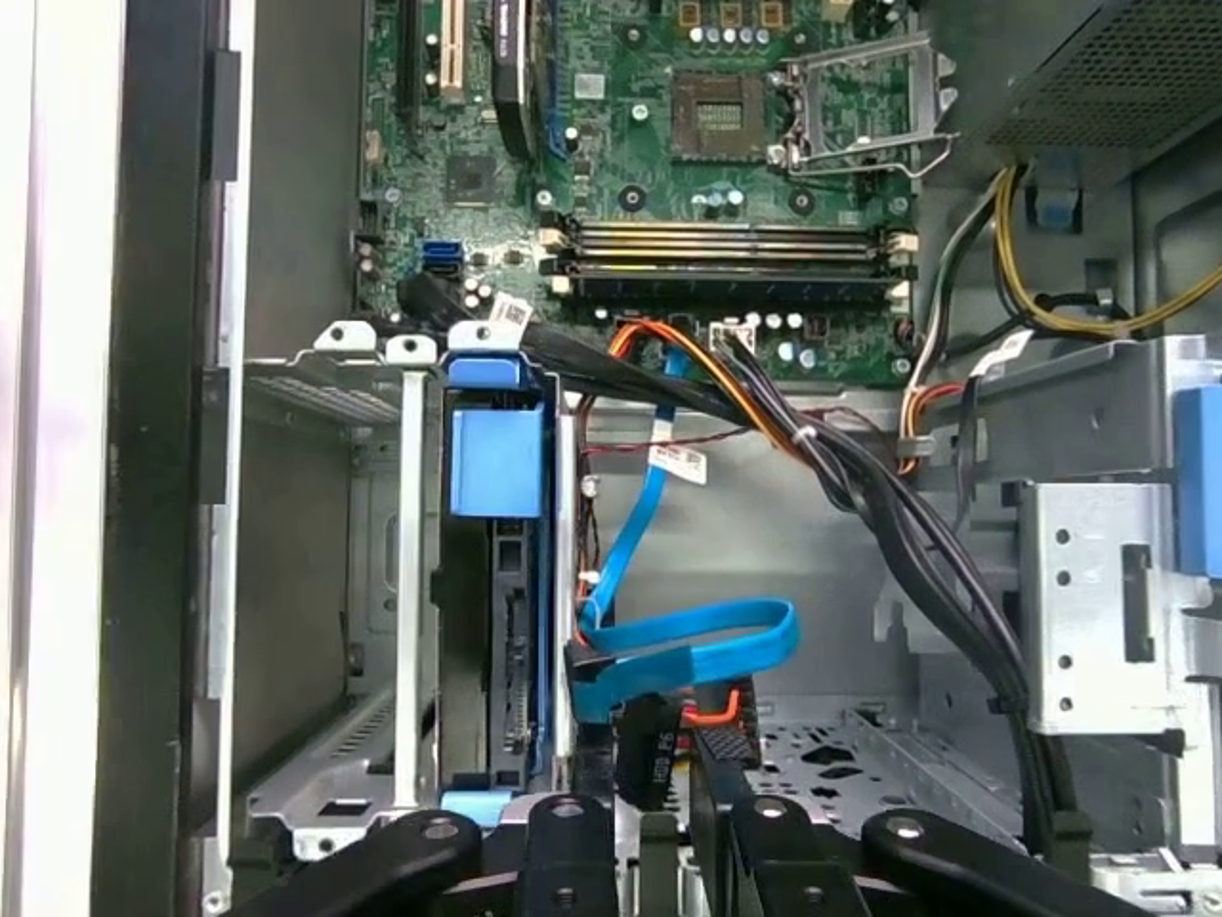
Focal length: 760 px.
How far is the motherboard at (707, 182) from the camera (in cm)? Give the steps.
Physical size ≈ 24.3 cm
Endpoints: (362, 162), (913, 195)
Apparent size = √((913 − 362)² + (195 − 162)²) = 552 px
Distance from the camera = focal length × physical size / apparent size = 760 × 24.3 / 552 = 33.5 cm
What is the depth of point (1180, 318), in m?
0.30
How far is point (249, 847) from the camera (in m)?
0.17
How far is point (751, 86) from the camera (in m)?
0.33
